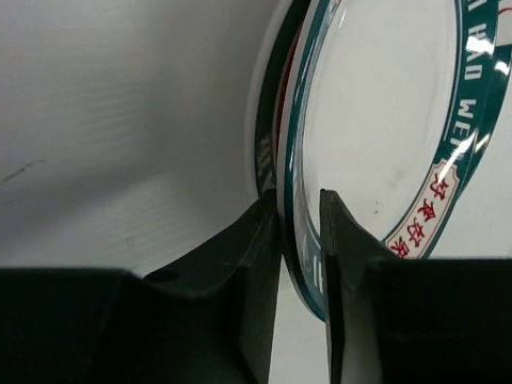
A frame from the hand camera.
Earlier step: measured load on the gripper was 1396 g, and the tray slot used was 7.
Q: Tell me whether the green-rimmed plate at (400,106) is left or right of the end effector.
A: Hmm, right.
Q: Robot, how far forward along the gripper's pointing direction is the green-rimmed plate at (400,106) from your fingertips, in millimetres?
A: Estimated 90 millimetres.
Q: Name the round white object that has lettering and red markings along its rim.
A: It is a plate with a green rim.
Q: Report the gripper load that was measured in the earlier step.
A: 1396 g
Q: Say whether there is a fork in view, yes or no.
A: No, there is no fork in view.
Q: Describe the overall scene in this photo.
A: A black gripper is at the edge of a tilted white plate with a dark green rim, white lettering and red markings. Another similar rim shows just behind it. The surface around them is pale grey and mostly bare.
